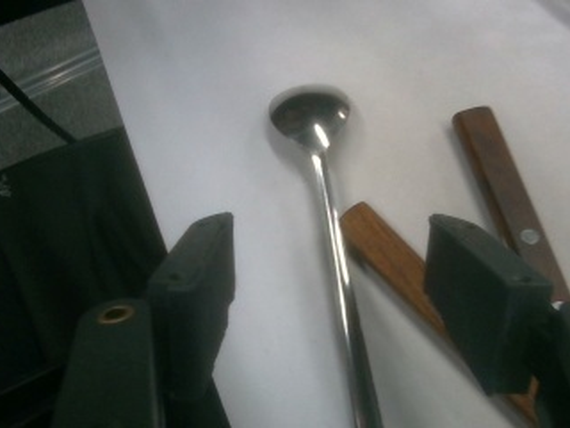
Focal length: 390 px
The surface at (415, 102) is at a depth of 18 cm.
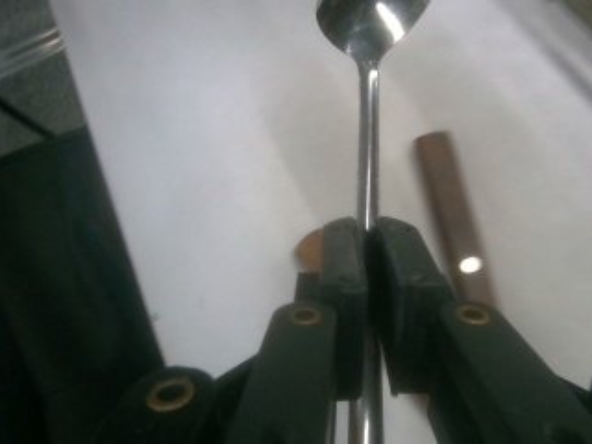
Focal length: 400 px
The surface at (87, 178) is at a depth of 30 cm.
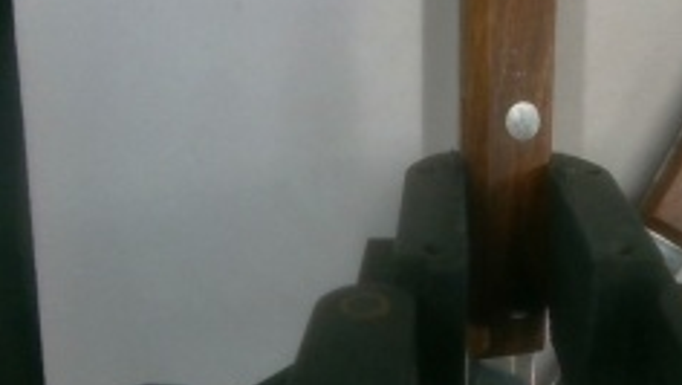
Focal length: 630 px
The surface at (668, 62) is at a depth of 11 cm.
